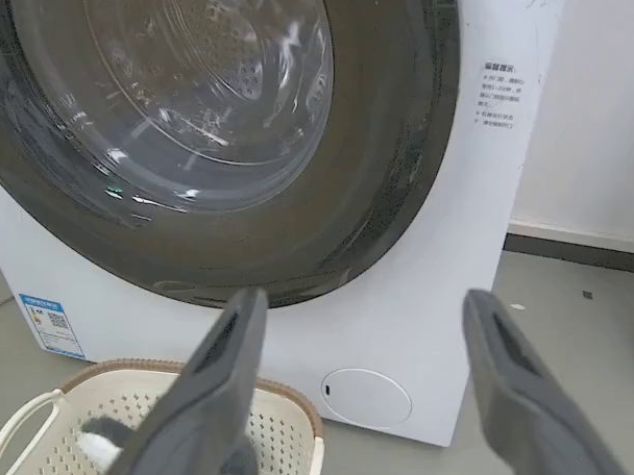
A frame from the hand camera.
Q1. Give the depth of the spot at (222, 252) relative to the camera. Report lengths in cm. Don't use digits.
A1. Fifty centimetres

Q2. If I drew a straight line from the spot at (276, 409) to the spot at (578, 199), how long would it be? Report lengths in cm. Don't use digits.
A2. Sixty-seven centimetres

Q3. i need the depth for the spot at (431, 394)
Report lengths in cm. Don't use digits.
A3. Fifty-seven centimetres

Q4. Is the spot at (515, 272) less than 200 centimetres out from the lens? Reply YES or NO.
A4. YES

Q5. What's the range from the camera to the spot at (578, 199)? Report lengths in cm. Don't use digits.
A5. Ninety centimetres

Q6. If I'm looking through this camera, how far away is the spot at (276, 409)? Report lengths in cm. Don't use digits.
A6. Fifty-six centimetres

